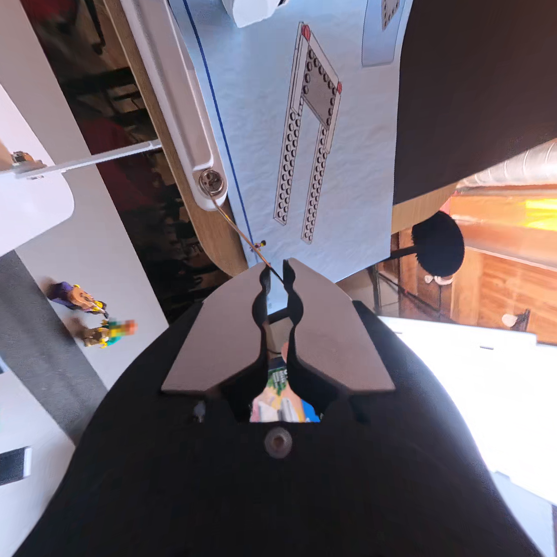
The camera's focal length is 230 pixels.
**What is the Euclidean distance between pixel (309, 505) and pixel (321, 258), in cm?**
~13.5 centimeters

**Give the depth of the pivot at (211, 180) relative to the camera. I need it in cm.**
~10.8 centimeters

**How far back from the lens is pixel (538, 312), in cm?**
~239.9 centimeters

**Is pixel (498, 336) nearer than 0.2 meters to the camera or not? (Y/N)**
N

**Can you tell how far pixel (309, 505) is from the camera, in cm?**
~4.1 centimeters

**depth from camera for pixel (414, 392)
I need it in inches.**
~2.5 inches

